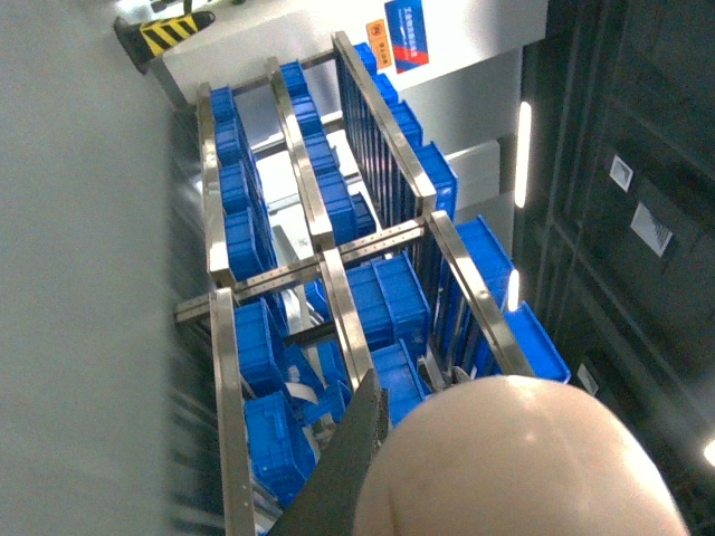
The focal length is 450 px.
Is the spot at pixel (x=496, y=350) located more distant from the camera compared to the shelf @ (x=325, y=269)? (Y/N)
N.
At what distance from the camera does the spot at pixel (x=461, y=402) appear? I need it in centimetres. Just the number.
8.2
How far does the camera sit from the spot at pixel (x=491, y=487)? I need it in centimetres. Just the number.
6.6
